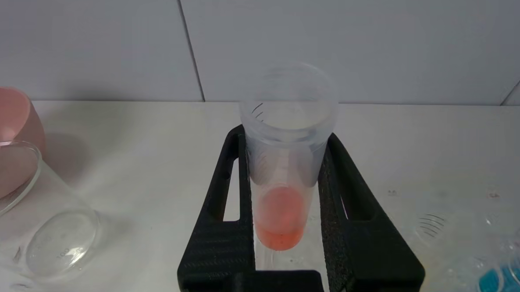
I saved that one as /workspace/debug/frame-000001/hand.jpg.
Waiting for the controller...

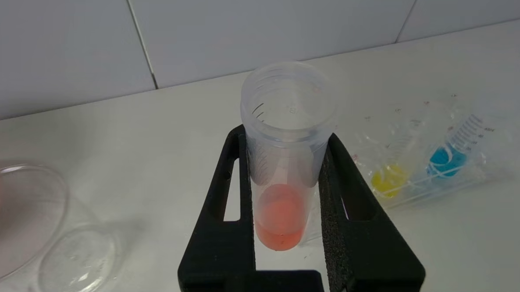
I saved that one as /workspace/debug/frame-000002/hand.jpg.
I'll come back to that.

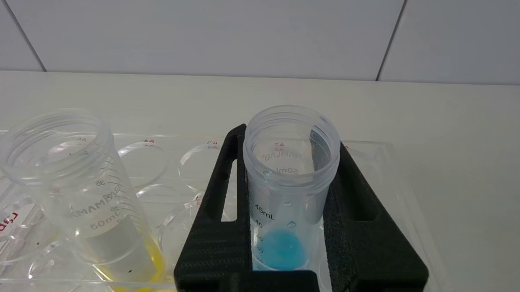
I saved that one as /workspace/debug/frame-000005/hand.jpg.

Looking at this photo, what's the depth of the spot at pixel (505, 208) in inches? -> The depth is 8.9 inches.
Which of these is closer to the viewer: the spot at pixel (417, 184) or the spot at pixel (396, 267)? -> That would be the spot at pixel (396, 267).
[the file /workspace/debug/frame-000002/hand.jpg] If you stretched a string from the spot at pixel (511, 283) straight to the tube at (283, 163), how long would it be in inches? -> About 12.2 inches.
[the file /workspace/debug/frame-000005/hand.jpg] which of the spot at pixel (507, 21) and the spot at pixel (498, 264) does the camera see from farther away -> The farther one is the spot at pixel (507, 21).
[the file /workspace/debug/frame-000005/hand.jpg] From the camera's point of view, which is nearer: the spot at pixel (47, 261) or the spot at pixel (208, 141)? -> The spot at pixel (47, 261) is the nearer one.
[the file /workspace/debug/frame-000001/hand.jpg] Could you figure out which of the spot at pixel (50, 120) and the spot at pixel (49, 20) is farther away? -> It's the spot at pixel (50, 120).
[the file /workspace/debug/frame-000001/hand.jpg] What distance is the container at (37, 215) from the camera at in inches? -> 11.8 inches from the camera.
